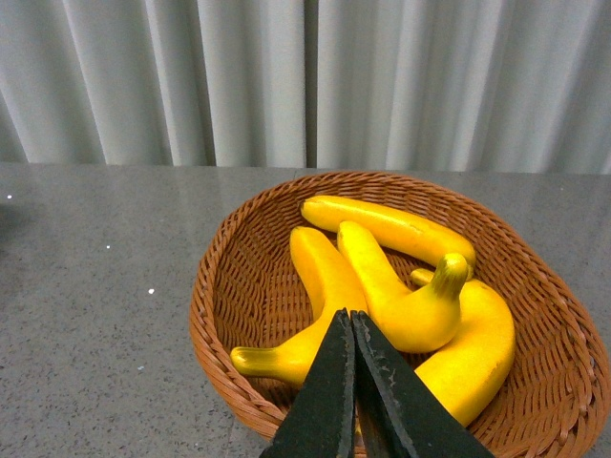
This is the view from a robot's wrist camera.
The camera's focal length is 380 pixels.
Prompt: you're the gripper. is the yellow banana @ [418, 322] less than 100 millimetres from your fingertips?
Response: No

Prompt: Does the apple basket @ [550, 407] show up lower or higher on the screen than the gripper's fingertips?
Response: Lower

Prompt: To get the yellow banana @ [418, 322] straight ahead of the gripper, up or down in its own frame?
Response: Down

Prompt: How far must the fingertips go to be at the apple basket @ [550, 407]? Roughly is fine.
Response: 166 millimetres

